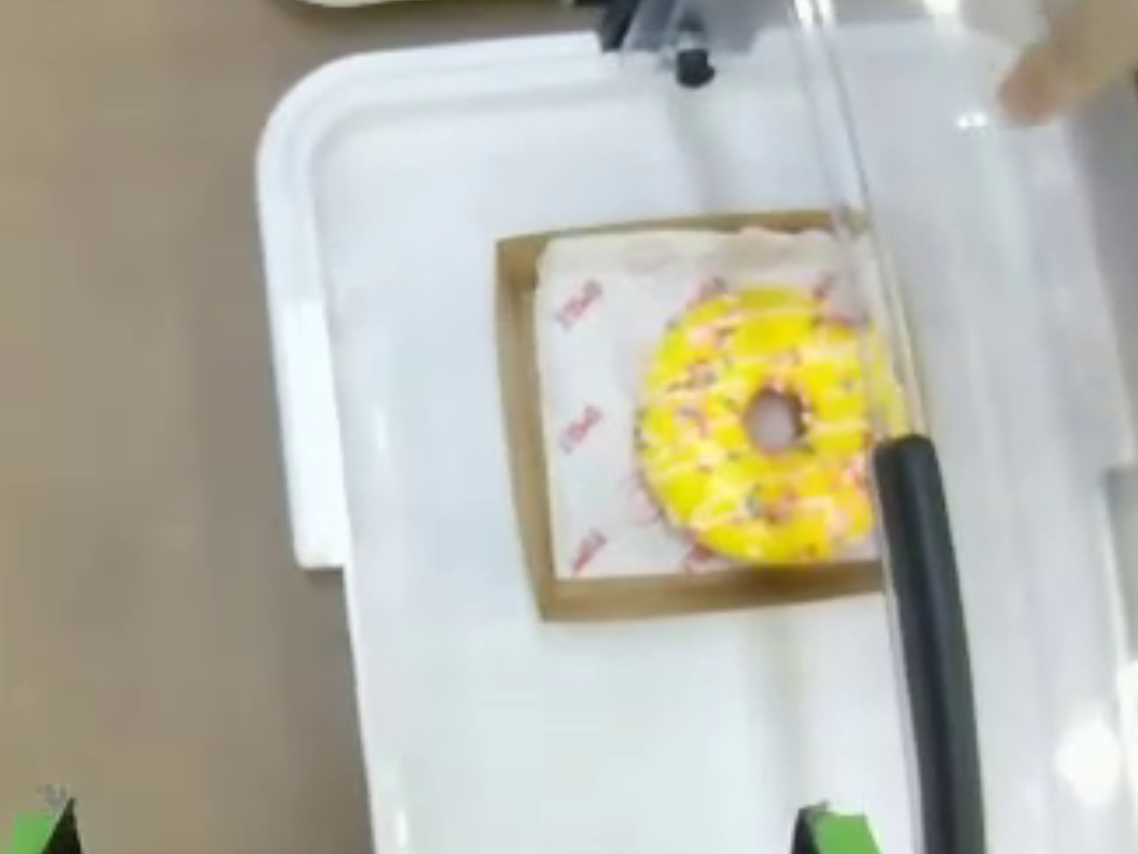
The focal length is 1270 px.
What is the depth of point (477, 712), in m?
0.43
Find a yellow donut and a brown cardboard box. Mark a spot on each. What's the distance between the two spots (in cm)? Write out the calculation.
Yellow donut: at (754, 428), depth ≈ 42.2 cm
Brown cardboard box: at (747, 586), depth ≈ 42.1 cm
Difference across the image ≈ 5.4 cm
Depth difference = 42.2 − 42.1 = 0.1 cm
Straight-line distance = √(difference across the image² + depth difference²) = √(5.4² + 0.1²) = 5.4 cm
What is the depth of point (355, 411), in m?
0.45
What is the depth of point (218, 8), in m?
0.47
